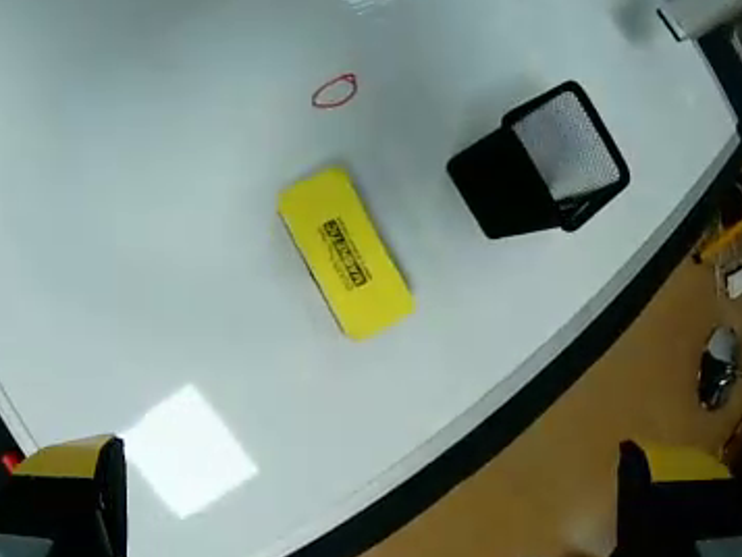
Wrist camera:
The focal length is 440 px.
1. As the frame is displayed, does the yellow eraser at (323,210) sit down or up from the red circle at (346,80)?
down
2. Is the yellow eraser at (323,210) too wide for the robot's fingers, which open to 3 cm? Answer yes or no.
yes
